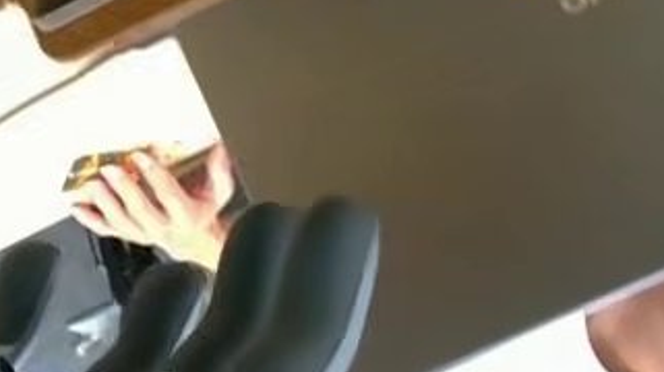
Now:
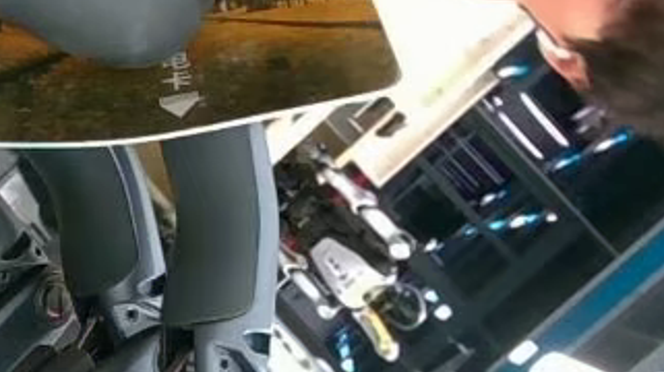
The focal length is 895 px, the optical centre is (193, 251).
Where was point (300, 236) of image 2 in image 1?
out of view
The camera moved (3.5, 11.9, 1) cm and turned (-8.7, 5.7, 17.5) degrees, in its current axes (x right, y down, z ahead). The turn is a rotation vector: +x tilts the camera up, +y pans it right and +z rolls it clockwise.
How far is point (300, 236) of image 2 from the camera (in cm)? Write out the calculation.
In image 1: out of view, so can't triangulate
Estimated depth ≈ 401.1 cm
